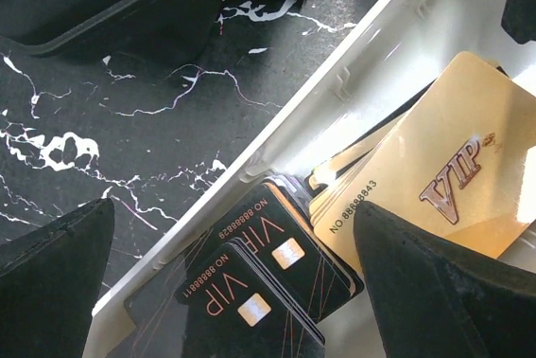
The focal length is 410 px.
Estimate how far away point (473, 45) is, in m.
0.195
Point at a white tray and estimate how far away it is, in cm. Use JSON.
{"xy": [433, 18], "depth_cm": 20.0}
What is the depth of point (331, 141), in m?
0.213
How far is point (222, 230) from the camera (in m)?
0.167
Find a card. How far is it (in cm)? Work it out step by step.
Position in the image: (458, 170)
Edge pixels: (391, 132), (513, 240)
Size in pixels = √((513 − 391)² + (240 − 132)²) = 163 px
Physical size ≈ 5.5 cm
Depth = focal length × physical size / size in pixels = 410 × 5.5 / 163 = 13.8 cm
